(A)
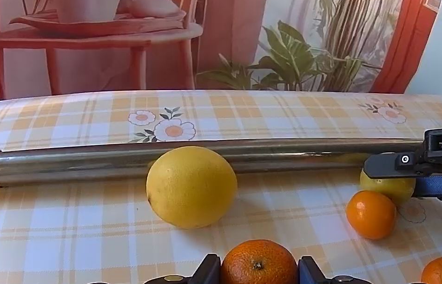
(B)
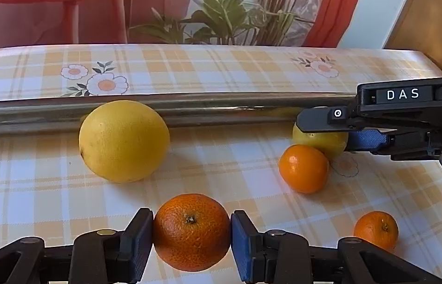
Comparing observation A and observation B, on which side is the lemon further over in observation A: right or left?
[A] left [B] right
[B] right
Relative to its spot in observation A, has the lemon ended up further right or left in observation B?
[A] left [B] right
[A] left
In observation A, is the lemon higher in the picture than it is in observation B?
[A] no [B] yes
[A] no
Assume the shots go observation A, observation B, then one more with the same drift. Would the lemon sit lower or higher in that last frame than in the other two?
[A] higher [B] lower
[A] higher
